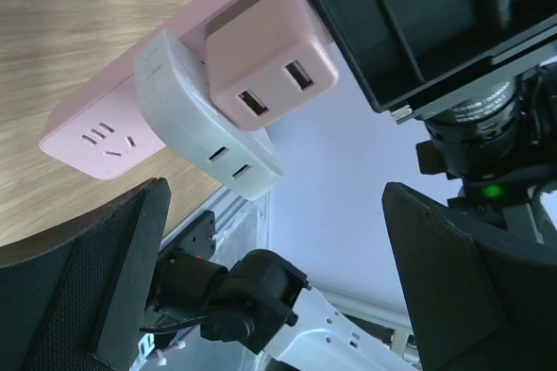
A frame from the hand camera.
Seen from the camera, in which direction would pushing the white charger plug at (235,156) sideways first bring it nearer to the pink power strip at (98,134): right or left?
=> left
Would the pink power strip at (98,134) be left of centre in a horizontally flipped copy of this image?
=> no
